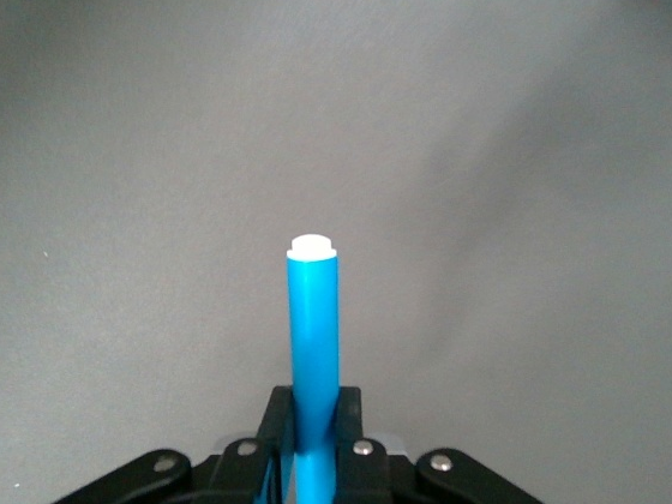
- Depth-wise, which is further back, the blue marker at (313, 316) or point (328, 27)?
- point (328, 27)
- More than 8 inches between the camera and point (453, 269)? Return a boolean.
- true
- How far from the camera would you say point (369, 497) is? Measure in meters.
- 0.091 meters
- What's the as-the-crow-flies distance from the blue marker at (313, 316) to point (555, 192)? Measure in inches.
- 9.1 inches
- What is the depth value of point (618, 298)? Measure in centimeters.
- 31.6 centimeters
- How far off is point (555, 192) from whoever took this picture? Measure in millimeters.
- 303 millimeters
